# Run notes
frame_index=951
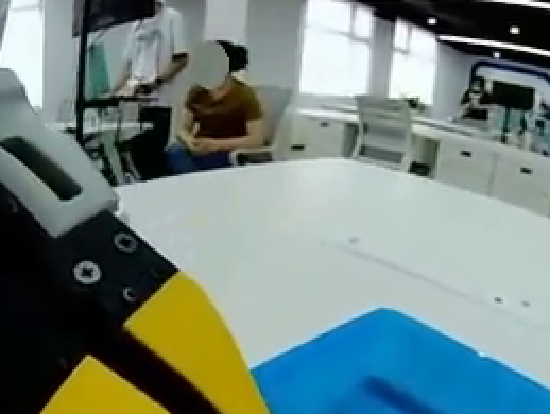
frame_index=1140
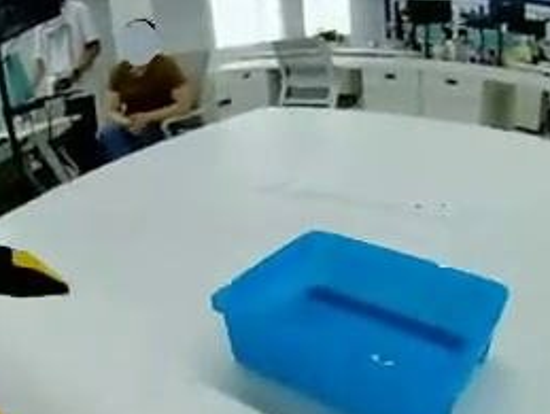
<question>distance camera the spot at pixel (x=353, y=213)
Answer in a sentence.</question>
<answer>The depth is 0.55 m.</answer>
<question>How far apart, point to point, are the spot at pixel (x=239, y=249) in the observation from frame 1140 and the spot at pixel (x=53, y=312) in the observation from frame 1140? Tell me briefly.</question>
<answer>About 0.21 m.</answer>
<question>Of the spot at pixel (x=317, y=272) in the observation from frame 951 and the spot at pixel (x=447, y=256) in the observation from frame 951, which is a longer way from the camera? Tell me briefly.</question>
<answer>The spot at pixel (x=447, y=256) in the observation from frame 951.</answer>
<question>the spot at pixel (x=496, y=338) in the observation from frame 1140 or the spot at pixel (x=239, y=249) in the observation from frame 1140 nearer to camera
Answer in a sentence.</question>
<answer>That's the spot at pixel (x=496, y=338) in the observation from frame 1140.</answer>
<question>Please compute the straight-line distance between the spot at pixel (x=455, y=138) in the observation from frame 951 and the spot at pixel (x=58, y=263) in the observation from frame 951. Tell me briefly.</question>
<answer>Approximately 2.93 m.</answer>
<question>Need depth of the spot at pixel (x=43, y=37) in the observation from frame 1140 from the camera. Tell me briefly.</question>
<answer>2.48 m or so.</answer>
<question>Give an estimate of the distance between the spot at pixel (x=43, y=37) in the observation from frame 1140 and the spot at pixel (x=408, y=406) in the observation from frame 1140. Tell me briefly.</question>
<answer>Just about 3.02 m.</answer>
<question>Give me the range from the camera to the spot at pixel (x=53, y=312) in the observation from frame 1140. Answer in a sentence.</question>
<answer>Its depth is about 0.42 m.</answer>
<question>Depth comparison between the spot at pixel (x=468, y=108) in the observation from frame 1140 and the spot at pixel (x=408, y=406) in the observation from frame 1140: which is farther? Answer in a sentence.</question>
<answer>The spot at pixel (x=468, y=108) in the observation from frame 1140 sits farther back.</answer>
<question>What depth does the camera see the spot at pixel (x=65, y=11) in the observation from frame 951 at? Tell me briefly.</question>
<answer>About 3.72 m from the camera.</answer>
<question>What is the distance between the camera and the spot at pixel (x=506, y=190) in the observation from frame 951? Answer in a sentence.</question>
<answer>I'd say 2.49 m.</answer>
